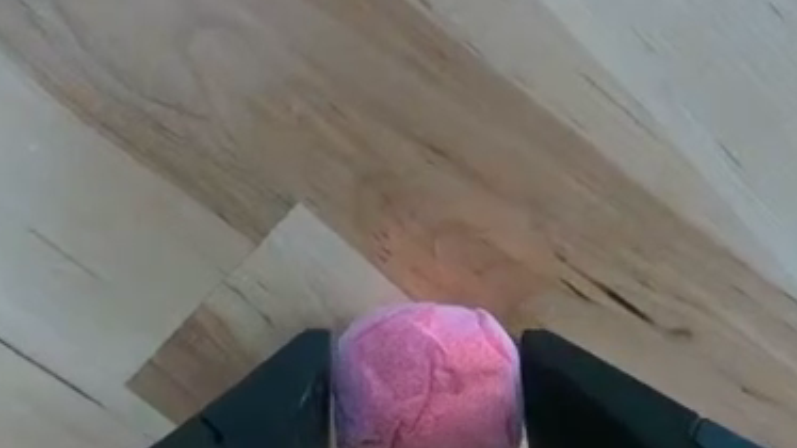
measured fingertip distance to the small pink ball:
1.7 cm
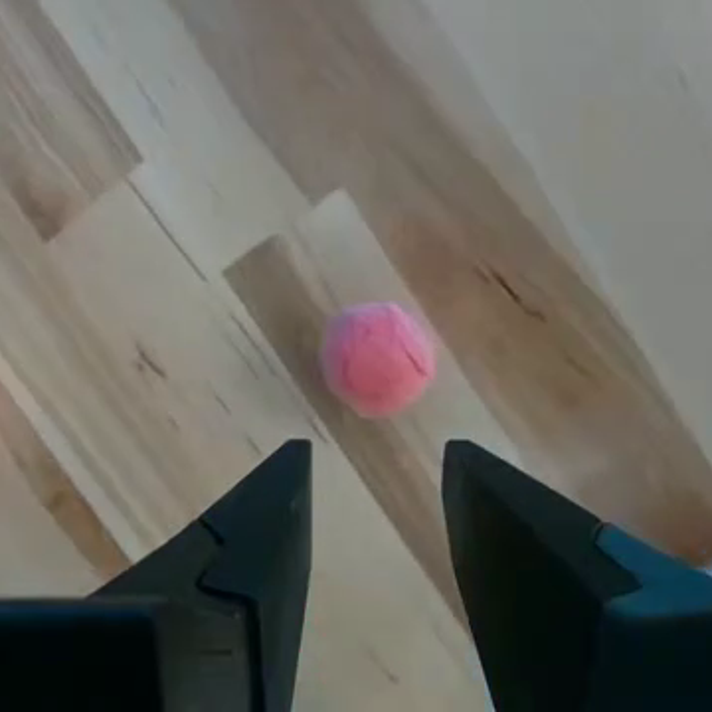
measured fingertip distance to the small pink ball:
6.7 cm
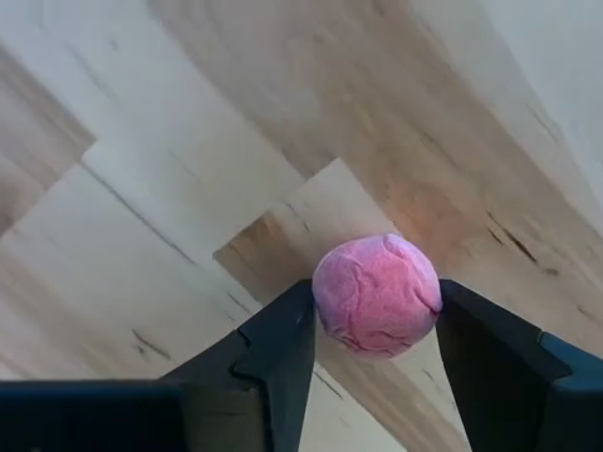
measured fingertip distance to the small pink ball:
1.6 cm
